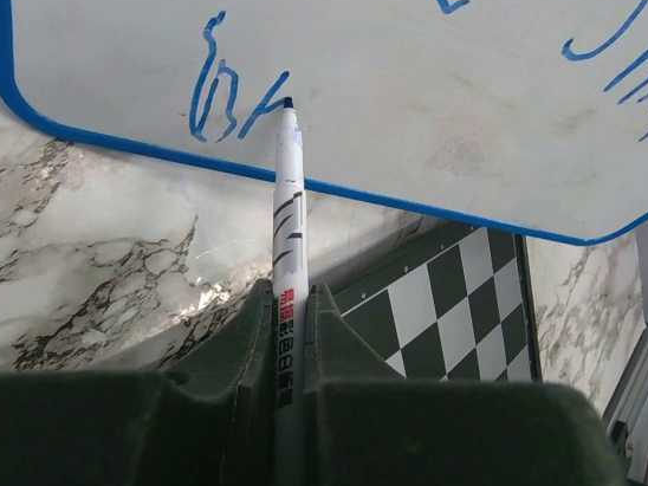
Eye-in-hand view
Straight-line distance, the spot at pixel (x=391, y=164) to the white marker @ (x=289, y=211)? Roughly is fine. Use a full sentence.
The distance of the spot at pixel (x=391, y=164) from the white marker @ (x=289, y=211) is about 6 cm.
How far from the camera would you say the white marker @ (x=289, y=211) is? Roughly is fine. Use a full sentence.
In camera coordinates, the white marker @ (x=289, y=211) has a depth of 13 cm.
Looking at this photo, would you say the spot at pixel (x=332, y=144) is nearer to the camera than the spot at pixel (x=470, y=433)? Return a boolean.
False
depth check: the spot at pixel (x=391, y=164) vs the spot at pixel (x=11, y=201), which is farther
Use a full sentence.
Between the spot at pixel (x=11, y=201) and the spot at pixel (x=391, y=164), the one that lies farther from the camera is the spot at pixel (x=391, y=164).
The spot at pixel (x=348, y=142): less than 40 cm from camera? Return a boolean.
True
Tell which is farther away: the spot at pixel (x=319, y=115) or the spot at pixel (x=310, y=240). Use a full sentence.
Ranking the spot at pixel (x=319, y=115) and the spot at pixel (x=310, y=240) by depth, the farther comes out as the spot at pixel (x=310, y=240).
